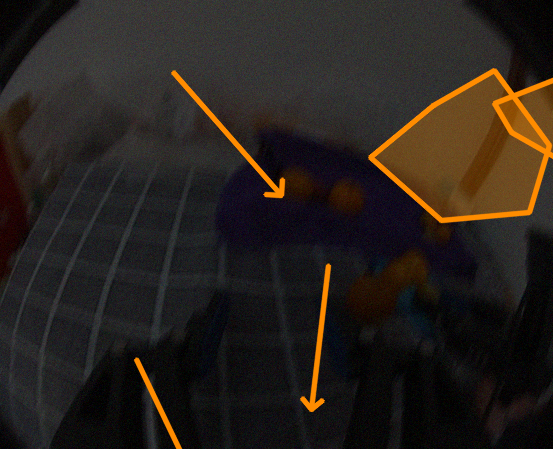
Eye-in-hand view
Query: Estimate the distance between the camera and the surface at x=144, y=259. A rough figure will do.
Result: 14 centimetres, roughly.
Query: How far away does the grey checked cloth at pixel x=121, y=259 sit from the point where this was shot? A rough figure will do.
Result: Roughly 13 centimetres.
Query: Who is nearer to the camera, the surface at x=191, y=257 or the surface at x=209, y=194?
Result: The surface at x=191, y=257 is nearer.
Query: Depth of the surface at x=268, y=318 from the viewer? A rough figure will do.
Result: Roughly 14 centimetres from the viewpoint.
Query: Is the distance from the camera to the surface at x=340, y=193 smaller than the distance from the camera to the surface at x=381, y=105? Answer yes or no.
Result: yes
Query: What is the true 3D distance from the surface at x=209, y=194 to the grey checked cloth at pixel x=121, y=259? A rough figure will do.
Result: Close to 11 centimetres.
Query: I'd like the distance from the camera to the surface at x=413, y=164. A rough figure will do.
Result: 42 centimetres from the camera.
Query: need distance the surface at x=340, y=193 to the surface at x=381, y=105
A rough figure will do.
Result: Around 35 centimetres, point to point.
